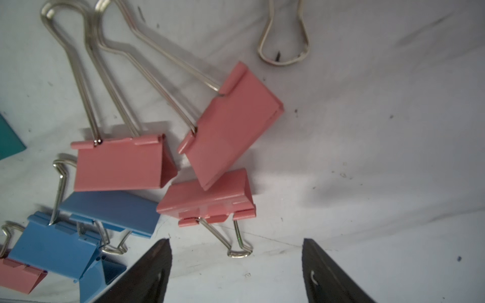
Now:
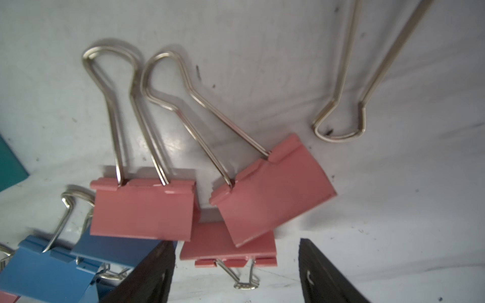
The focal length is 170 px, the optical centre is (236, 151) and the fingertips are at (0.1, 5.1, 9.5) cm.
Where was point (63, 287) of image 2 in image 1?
[69, 258]
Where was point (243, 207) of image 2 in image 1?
[206, 149]
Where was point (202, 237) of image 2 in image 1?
[177, 190]
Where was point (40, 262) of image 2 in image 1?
[47, 235]
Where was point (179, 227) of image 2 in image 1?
[151, 176]
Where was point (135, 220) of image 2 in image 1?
[111, 174]
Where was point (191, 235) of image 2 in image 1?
[160, 182]
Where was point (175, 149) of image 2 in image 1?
[140, 102]
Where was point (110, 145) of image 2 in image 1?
[82, 105]
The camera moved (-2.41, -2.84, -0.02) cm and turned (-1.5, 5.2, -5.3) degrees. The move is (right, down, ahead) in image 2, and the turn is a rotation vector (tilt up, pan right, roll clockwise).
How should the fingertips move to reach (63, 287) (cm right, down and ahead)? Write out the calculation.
Same point in image 1: (69, 258)
Lens distortion: small
Corrected for the turn = (69, 258) rotated by (1.5, -5.2, 5.3) degrees = (28, 245)
Parallax in y = 245 − 287 = -42 px
Pixels from centre = 245 − 151 = 94 px
Depth = (focal length × move down − pixels from centre × move ahead) ÷ parallax = (170 × (-2.84) − 94 × (-0.02)) ÷ (-42) = (-482.8 − (-1.88)) ÷ (-42) = -480.92 ÷ (-42) = 11.5 cm
Right of the camera ≈ -11.7 cm
Down from the camera ≈ 8.6 cm
From the fingertips = (right, down, depth) − fingertips = (-11.7, 8.6, 11.5) − (0.1, 5.1, 9.5) = (-11.8, 3.5, 2.0) cm
Would closing now pinch that exact spot? no
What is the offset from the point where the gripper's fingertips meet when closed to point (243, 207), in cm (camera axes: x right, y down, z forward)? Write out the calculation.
Same point in image 1: (206, 149)
Lens distortion: small
Corrected for the turn = (206, 149) rotated by (1.5, -5.2, 5.3) degrees = (190, 141)
Parallax in y = 141 − 207 = -66 px
Pixels from centre = 141 − 151 = -10 px
Depth = (focal length × move down − pixels from centre × move ahead) ÷ parallax = (170 × (-2.84) − (-10) × (-0.02)) ÷ (-66) = (-482.8 − 0.2) ÷ (-66) = -483 ÷ (-66) = 7.3 cm
Right of the camera = (x − centre x) × depth ÷ focal length = (243 − 236) × 7.3 ÷ 170 = 0.3 cm
Down from the camera = (y − centre y) × depth ÷ focal length = (207 − 151) × 7.3 ÷ 170 = 2.4 cm
From the fingertips = (right, down, depth) − fingertips = (0.3, 2.4, 7.3) − (0.1, 5.1, 9.5) = (0.2, -2.7, -2.2) cm
Would closing now pinch that exact spot? no
